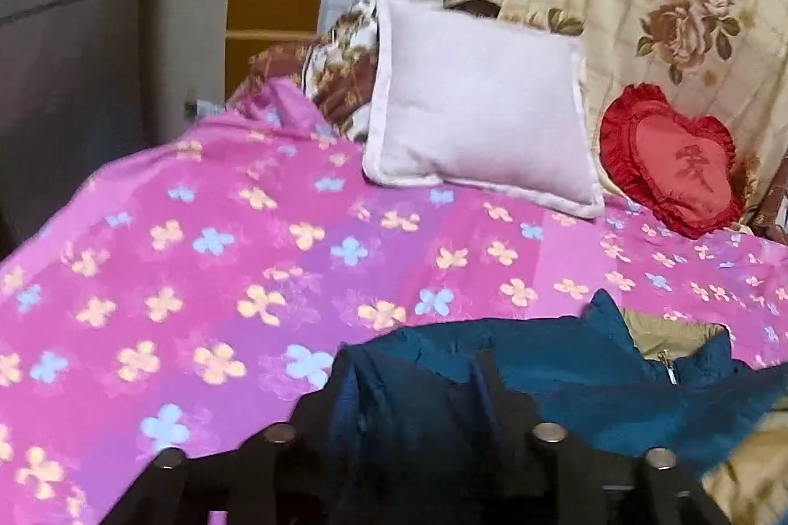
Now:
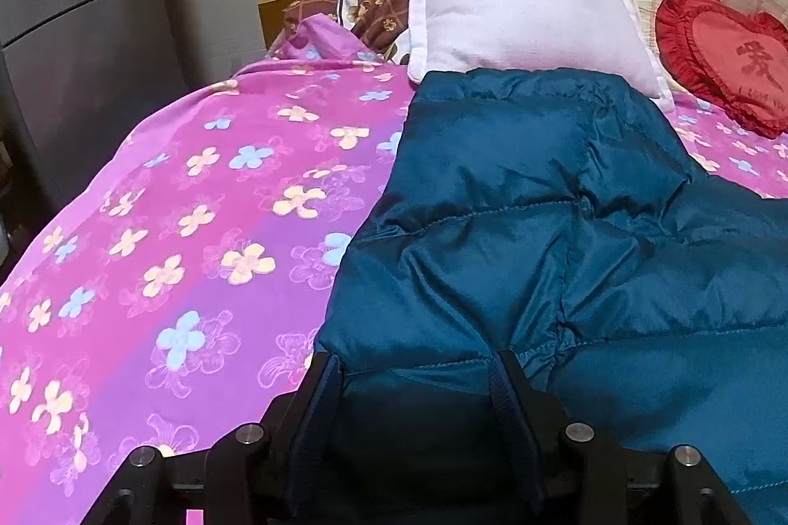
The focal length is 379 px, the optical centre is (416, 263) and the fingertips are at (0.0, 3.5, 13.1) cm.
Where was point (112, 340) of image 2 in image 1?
[94, 417]
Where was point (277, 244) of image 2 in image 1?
[245, 349]
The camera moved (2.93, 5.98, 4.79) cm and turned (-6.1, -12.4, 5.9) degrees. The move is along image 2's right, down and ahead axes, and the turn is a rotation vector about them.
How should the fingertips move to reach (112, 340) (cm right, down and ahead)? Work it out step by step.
Match in image 1: (94, 417)
Lens distortion: too large to triangulate
Depth ≈ 19.2 cm
Right of the camera ≈ -20.6 cm
Down from the camera ≈ 5.2 cm
Offset = (right, down, depth) − fingertips = (-20.6, 5.2, 19.2) − (0.0, 3.5, 13.1) = (-20.6, 1.7, 6.1) cm
Between the fingers? no
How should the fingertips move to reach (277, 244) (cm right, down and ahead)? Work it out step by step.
Match in image 1: (245, 349)
Lens distortion: too large to triangulate
Depth ≈ 25.0 cm
Right of the camera ≈ -9.6 cm
Down from the camera ≈ -1.3 cm
Offset = (right, down, depth) − fingertips = (-9.6, -1.3, 25.0) − (0.0, 3.5, 13.1) = (-9.6, -4.8, 11.9) cm
Between the fingers? no
